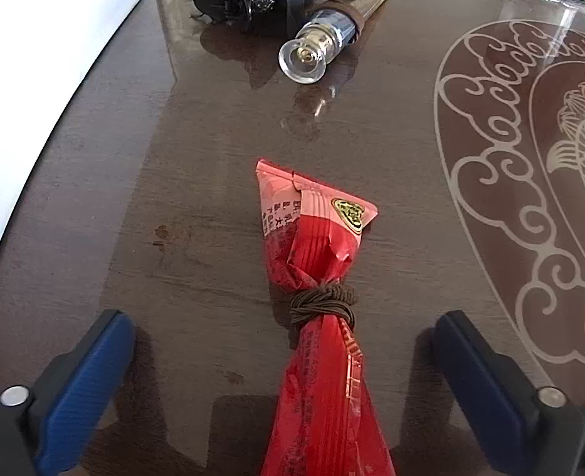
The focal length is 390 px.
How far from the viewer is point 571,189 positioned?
15.0cm

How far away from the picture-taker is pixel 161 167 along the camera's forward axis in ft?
0.50

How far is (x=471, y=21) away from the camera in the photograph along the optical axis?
21.7 centimetres

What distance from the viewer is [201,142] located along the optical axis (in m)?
0.16

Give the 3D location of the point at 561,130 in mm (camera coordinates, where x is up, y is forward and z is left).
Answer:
(56, 169, -149)

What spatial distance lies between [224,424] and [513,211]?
0.449 ft

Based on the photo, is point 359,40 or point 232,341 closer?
point 232,341

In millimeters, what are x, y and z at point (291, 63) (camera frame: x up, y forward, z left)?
(74, 154, 0)

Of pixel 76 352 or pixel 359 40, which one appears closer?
pixel 76 352

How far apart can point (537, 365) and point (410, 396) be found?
2.00 inches

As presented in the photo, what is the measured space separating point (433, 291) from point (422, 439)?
0.167 feet

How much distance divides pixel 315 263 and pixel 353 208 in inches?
0.93

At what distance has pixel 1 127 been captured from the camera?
0.12 metres

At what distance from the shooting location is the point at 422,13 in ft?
0.71

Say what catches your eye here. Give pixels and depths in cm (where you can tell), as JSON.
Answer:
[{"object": "red snack packet", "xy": [321, 375], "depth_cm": 8.7}, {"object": "brown elastic band", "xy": [320, 306]}, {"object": "dark table", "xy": [214, 125], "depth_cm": 16.2}, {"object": "silver tube", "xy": [321, 42], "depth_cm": 15.4}]

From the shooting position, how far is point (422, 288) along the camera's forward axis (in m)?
0.13

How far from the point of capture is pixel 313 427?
0.264 ft

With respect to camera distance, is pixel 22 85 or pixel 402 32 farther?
pixel 402 32
